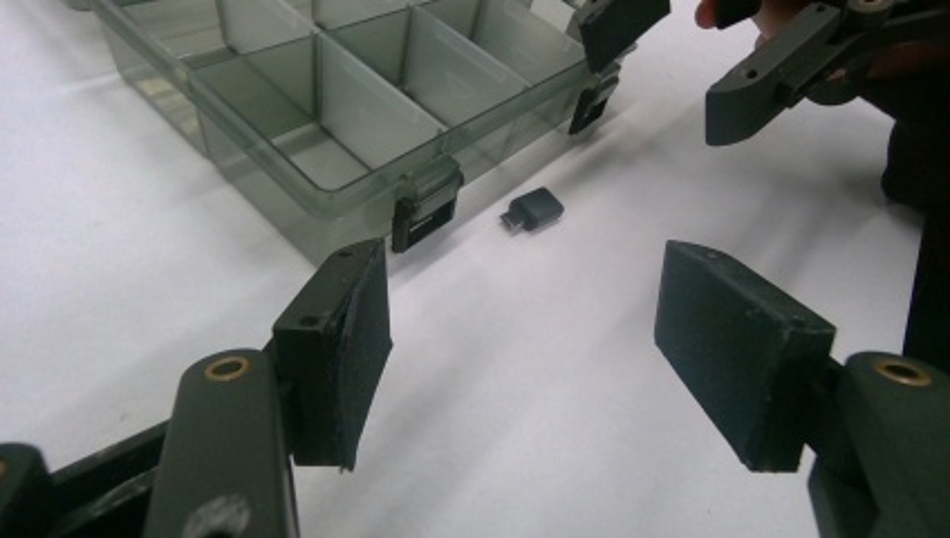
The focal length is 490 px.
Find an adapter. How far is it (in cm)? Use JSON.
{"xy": [534, 207], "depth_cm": 19.7}
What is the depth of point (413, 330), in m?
0.16
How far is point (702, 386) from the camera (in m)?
0.07
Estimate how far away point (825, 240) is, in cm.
25.0
